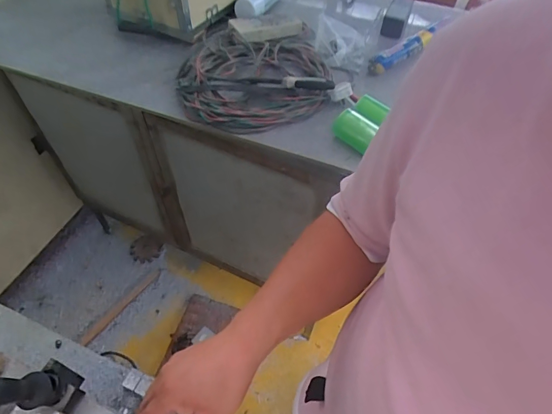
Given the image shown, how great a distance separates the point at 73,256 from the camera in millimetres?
1550

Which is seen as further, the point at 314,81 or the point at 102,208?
the point at 102,208

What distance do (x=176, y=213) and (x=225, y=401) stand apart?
2.857ft

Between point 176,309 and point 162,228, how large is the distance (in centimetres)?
43.3

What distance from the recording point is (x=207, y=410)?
1.145ft

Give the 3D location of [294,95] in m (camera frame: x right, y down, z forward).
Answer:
(0.037, -0.226, 0.761)

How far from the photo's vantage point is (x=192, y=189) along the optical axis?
97.1 centimetres

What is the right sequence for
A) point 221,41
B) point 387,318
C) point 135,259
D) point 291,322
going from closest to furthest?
point 387,318 < point 291,322 < point 221,41 < point 135,259

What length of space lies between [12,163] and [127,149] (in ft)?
1.45

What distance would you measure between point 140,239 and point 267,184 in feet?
3.25

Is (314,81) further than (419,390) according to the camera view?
Yes

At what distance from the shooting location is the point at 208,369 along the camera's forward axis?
0.35 meters

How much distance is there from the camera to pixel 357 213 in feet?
1.34

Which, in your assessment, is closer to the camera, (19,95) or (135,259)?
(19,95)

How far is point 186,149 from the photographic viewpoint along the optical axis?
0.87 m

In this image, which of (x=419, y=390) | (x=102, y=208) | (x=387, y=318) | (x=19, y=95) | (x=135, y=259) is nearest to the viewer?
(x=419, y=390)

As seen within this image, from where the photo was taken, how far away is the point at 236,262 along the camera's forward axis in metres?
1.16

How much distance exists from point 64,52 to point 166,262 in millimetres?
988

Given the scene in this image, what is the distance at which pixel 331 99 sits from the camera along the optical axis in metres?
0.78

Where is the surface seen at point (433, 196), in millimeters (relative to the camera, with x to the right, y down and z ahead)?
(108, -7, 258)

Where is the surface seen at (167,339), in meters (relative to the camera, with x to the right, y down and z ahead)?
(-0.430, 0.524, 1.480)

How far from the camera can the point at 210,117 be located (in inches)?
28.45

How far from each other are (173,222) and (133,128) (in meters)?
0.39
